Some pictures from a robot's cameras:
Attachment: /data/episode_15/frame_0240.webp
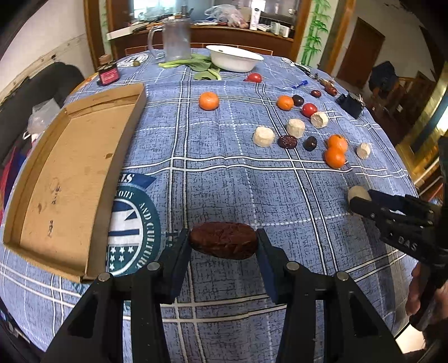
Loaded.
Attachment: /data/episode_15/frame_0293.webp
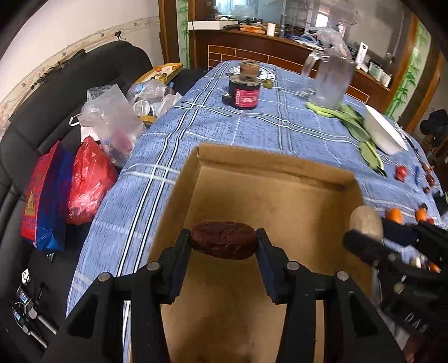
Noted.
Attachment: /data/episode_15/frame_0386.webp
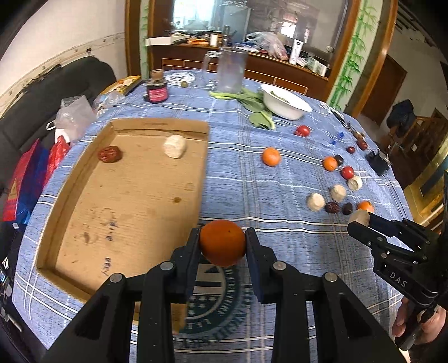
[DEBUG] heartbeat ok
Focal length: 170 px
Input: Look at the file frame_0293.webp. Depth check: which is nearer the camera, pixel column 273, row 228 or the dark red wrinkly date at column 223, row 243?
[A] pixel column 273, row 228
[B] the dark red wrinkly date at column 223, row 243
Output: [B] the dark red wrinkly date at column 223, row 243
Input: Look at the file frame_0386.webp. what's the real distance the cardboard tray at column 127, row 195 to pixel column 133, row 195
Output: 0.9 centimeters
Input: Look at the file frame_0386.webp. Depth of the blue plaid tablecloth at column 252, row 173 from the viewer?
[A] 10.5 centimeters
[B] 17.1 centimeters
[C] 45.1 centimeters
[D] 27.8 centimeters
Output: [D] 27.8 centimeters
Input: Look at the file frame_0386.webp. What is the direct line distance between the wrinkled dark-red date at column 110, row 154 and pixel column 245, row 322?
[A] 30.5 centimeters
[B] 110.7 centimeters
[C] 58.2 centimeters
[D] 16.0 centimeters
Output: [A] 30.5 centimeters
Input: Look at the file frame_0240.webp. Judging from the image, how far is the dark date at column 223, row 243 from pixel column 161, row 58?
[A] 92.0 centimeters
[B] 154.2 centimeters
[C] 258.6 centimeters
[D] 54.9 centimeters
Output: [D] 54.9 centimeters
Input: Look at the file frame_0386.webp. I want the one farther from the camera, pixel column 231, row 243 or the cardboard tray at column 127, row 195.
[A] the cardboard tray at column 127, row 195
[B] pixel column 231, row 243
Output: [A] the cardboard tray at column 127, row 195
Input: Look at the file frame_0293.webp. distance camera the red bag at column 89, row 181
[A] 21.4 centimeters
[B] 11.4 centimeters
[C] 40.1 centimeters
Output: [C] 40.1 centimeters
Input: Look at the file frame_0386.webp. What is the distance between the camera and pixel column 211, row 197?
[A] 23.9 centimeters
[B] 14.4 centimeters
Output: [A] 23.9 centimeters
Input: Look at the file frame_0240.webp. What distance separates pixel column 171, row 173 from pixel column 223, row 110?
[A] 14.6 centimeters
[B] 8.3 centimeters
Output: [A] 14.6 centimeters
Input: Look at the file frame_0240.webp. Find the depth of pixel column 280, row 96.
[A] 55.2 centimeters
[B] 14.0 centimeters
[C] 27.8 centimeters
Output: [C] 27.8 centimeters
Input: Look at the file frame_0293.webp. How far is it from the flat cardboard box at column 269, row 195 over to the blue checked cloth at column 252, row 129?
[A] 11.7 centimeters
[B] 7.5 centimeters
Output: [A] 11.7 centimeters
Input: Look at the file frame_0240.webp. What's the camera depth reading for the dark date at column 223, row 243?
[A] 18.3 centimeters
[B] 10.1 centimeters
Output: [B] 10.1 centimeters
